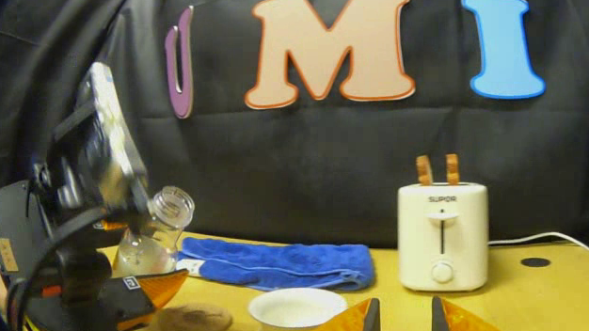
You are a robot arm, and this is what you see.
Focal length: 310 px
| which nearer the spot at pixel (411, 323) or the spot at pixel (406, 290) | spot at pixel (411, 323) |
| viewer distance to the spot at pixel (228, 231) (millimeters) | 804 |
| the spot at pixel (535, 105) range from camera (millimeters) | 468 |
| farther from camera (the spot at pixel (499, 208) vs the spot at pixel (298, 104)) | spot at pixel (298, 104) |
